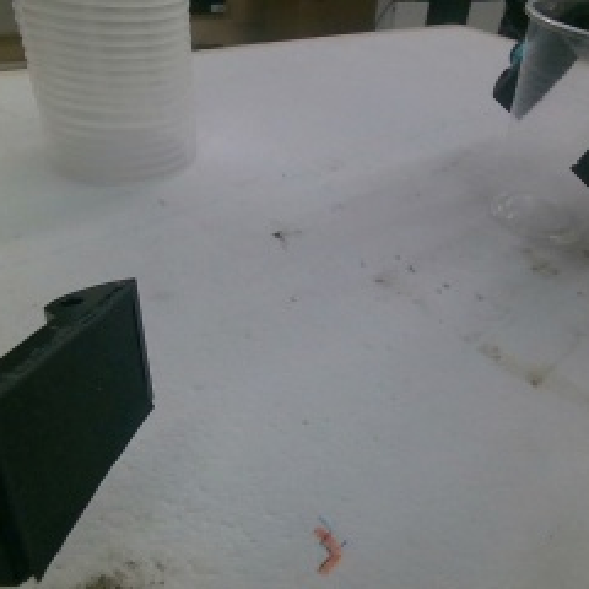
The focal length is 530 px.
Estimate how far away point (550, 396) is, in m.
0.178
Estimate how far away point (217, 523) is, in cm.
12.9
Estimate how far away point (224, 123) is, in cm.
32.2
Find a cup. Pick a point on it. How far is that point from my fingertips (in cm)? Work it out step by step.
Where the fingertips would meet: pixel (396, 329), depth ~ 11.4 cm
Cup: pixel (106, 47), depth ~ 21.4 cm
Ahead = object depth - fingertip depth = 21.4 - 11.4 = 10.0 cm
Right of the fingertips ~ -10.8 cm
Down from the fingertips ~ -10.7 cm
Straight-line distance = sqrt(ahead**2 + right**2 + down**2) = sqrt(10.0**2 + (-10.8)**2 + (-10.7)**2) = 18.2 cm
